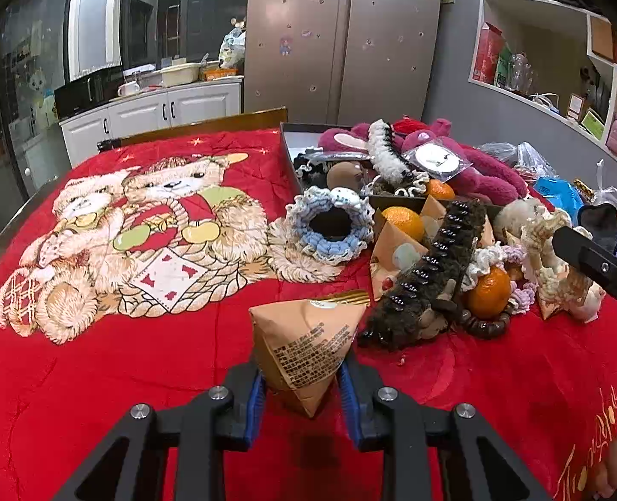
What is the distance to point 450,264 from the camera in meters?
0.15

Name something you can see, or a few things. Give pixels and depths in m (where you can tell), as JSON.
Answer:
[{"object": "dark fuzzy hair clip", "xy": [432, 273], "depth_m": 0.147}, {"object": "orange", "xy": [487, 294], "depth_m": 0.151}, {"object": "black tray", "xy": [291, 149]}, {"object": "magenta plush toy", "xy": [470, 166]}, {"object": "tan paper packet", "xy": [308, 345], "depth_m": 0.089}, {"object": "red blanket", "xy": [136, 383], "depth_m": 0.107}]

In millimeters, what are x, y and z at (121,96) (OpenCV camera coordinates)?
(-1166, -1016, 1142)

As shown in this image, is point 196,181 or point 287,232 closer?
point 287,232

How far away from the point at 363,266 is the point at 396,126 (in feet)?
1.48

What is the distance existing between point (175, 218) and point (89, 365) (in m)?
0.15

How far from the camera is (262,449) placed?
95mm

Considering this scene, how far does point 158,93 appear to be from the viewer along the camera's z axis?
1.19m

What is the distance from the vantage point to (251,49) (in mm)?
873

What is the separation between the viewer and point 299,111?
1.11 metres

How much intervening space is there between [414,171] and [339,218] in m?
0.12

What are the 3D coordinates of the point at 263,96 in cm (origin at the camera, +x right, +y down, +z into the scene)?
(-19.8, -70.6, 103.9)

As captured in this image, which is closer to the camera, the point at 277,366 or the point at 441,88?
the point at 277,366

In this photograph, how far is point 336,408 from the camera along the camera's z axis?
4.48 inches

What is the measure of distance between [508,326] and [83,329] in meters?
0.31

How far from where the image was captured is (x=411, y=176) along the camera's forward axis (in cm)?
23.0

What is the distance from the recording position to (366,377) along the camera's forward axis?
0.286ft

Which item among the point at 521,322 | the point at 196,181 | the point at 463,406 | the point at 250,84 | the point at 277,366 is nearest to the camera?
the point at 463,406
